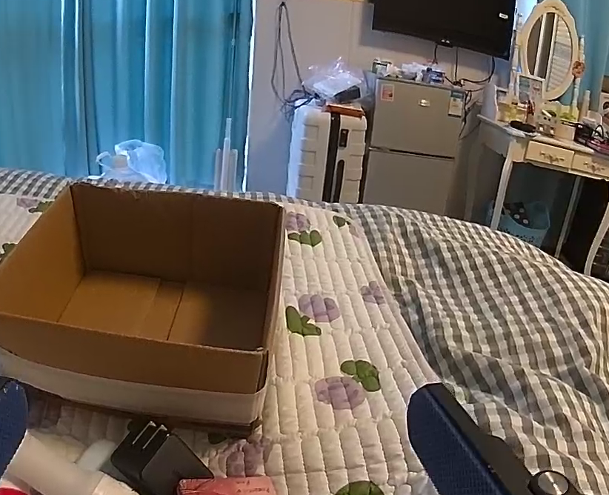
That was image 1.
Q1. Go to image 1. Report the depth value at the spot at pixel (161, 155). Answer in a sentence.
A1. Seen from the camera, the spot at pixel (161, 155) lies at a depth of 213 cm.

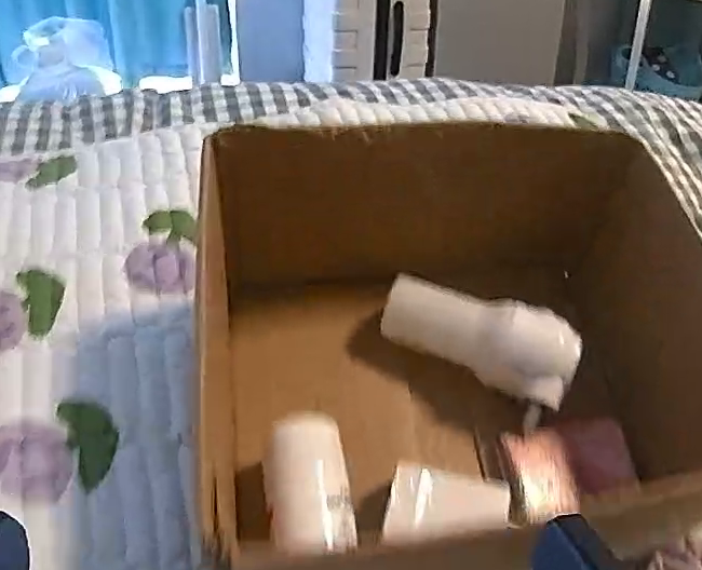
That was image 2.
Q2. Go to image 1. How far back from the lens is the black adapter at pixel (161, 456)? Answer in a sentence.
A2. Seen from the camera, the black adapter at pixel (161, 456) lies at a depth of 27 cm.

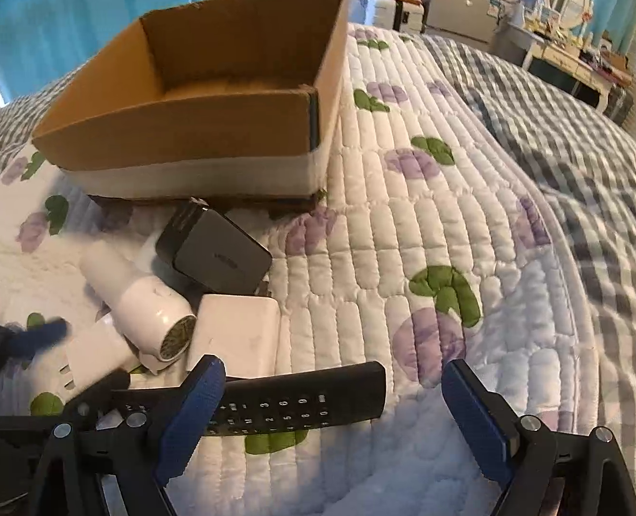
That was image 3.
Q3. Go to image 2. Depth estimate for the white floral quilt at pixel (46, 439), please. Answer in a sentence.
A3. The z-distance from the camera to the white floral quilt at pixel (46, 439) is 28 cm.

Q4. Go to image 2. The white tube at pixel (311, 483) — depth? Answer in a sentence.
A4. The white tube at pixel (311, 483) lies at roughly 26 cm from the camera.

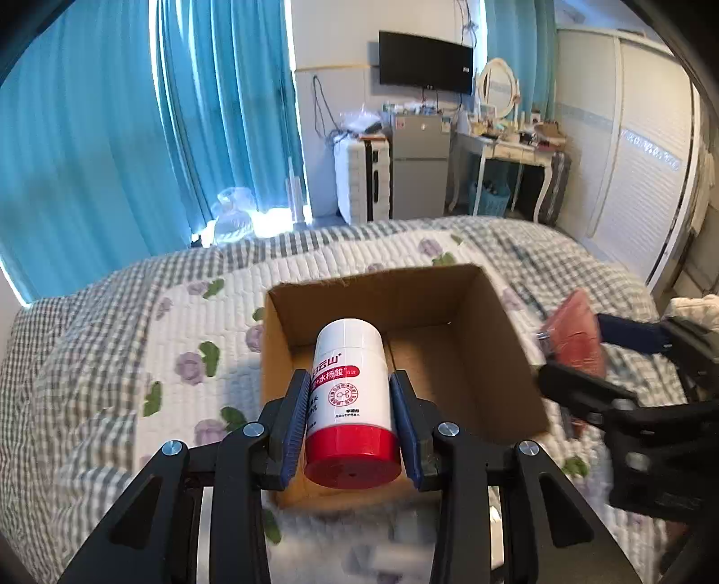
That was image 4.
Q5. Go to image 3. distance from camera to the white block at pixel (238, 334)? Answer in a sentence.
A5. The distance between the lens and the white block at pixel (238, 334) is 16 cm.

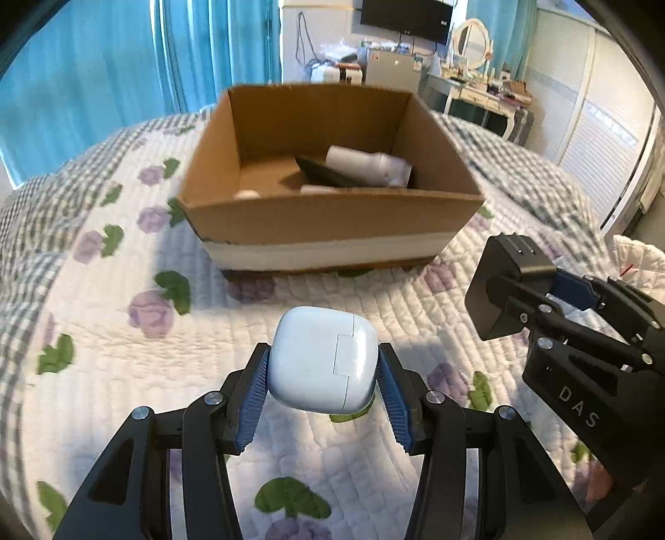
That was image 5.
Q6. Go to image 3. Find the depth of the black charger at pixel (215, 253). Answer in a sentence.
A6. Looking through the camera, the black charger at pixel (215, 253) is about 16 cm away.

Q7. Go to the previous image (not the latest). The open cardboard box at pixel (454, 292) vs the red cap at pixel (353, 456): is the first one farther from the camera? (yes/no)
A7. yes

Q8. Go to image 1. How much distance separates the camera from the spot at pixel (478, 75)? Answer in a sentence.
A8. The distance between the lens and the spot at pixel (478, 75) is 209 cm.

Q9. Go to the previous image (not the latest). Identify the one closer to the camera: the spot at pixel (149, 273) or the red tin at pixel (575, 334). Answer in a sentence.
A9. Checking the spot at pixel (149, 273) against the red tin at pixel (575, 334), the one with less depth is the red tin at pixel (575, 334).

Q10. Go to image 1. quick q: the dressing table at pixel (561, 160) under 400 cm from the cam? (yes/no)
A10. yes

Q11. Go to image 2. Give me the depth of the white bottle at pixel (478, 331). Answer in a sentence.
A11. The distance between the lens and the white bottle at pixel (478, 331) is 32 cm.

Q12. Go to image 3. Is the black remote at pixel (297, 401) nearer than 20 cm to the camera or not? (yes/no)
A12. yes

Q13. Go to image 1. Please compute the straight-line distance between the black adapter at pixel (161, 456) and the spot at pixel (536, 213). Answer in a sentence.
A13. A straight line from the black adapter at pixel (161, 456) to the spot at pixel (536, 213) would be 228 cm long.

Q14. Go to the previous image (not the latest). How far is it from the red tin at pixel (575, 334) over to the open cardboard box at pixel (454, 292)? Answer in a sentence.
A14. Between the red tin at pixel (575, 334) and the open cardboard box at pixel (454, 292), the distance is 19 cm.

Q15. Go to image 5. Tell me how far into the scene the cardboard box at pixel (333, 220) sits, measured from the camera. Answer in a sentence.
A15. The distance between the camera and the cardboard box at pixel (333, 220) comes out to 16 cm.

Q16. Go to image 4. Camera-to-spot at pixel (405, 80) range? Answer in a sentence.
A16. Relative to the camera, the spot at pixel (405, 80) sits at a depth of 138 cm.

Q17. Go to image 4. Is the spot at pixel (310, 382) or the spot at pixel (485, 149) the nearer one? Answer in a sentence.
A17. In the depth comparison of the spot at pixel (310, 382) and the spot at pixel (485, 149), the closer one is the spot at pixel (310, 382).

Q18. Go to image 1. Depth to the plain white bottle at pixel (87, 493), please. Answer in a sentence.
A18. Seen from the camera, the plain white bottle at pixel (87, 493) lies at a depth of 24 cm.

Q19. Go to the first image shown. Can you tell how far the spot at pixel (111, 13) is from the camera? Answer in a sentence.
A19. Looking through the camera, the spot at pixel (111, 13) is about 194 cm away.

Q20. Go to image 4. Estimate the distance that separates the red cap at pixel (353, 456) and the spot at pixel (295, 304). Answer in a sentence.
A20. The direct distance between the red cap at pixel (353, 456) and the spot at pixel (295, 304) works out to 20 cm.

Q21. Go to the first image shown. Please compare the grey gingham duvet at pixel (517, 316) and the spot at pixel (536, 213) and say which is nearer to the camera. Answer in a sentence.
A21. From the camera's viewpoint, the closer of the grey gingham duvet at pixel (517, 316) and the spot at pixel (536, 213) is the grey gingham duvet at pixel (517, 316).

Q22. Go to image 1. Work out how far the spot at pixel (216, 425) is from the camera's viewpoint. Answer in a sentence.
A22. The distance between the lens and the spot at pixel (216, 425) is 33 cm.

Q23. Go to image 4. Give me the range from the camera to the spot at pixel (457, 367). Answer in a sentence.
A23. The estimated depth of the spot at pixel (457, 367) from the camera is 31 cm.

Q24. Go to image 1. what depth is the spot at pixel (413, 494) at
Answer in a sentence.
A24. The estimated depth of the spot at pixel (413, 494) from the camera is 28 cm.

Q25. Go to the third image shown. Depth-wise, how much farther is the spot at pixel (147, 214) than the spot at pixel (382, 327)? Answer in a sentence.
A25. Compared with the spot at pixel (382, 327), the spot at pixel (147, 214) is farther from the lens by 6 cm.

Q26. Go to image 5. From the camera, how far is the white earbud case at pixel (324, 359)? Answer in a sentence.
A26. The white earbud case at pixel (324, 359) has a depth from the camera of 10 cm.

